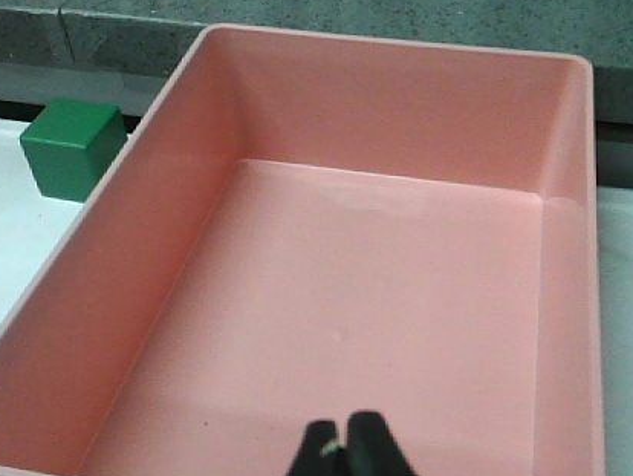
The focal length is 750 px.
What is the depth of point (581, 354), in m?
0.316
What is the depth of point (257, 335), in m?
0.429
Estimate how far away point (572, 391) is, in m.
0.318
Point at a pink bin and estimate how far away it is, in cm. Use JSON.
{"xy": [338, 225], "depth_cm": 49.4}
